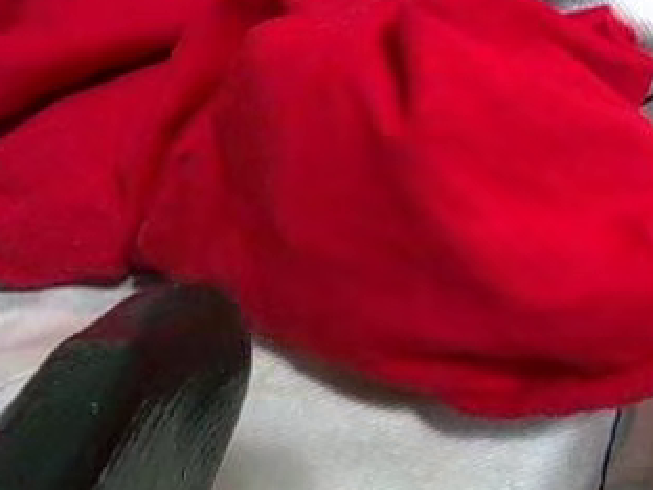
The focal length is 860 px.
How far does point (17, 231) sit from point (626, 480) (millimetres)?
113 mm.
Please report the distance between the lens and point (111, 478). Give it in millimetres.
68 mm.
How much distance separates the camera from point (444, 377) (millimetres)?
121 mm.
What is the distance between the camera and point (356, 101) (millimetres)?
113 mm.
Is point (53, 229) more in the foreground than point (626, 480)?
No.
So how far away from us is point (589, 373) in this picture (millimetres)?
113 mm.
